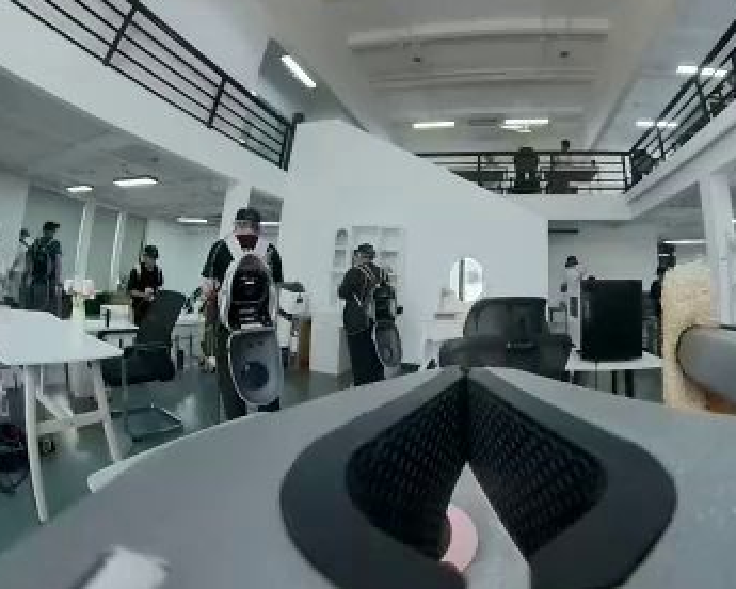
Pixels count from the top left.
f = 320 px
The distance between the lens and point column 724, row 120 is 1.485 m.
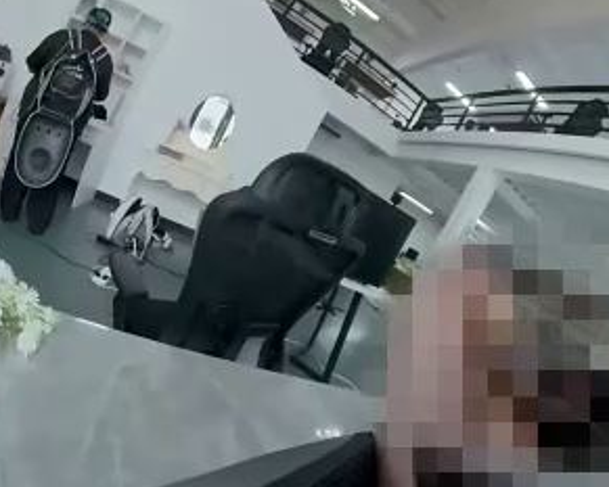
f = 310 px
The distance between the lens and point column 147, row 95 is 2.943 m.
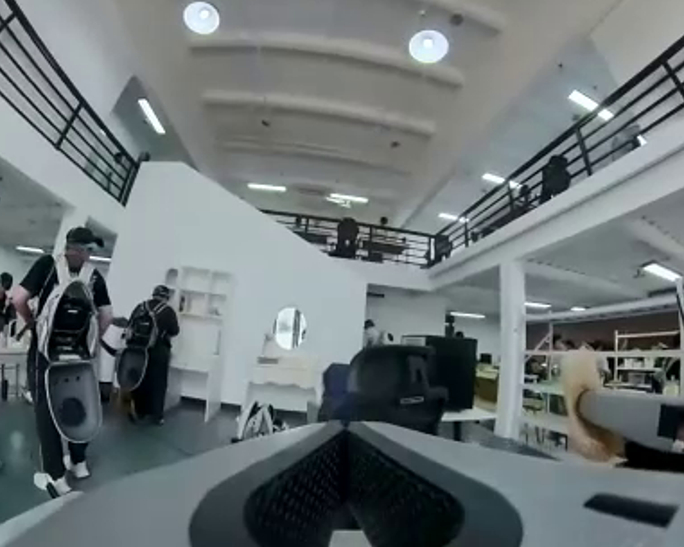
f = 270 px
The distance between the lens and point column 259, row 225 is 3.685 m.
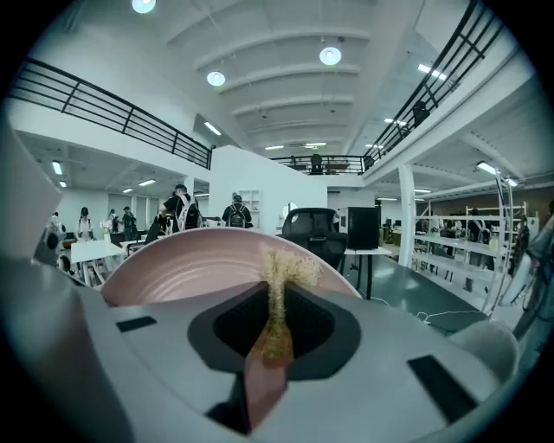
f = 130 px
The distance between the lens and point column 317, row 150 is 5.676 m.
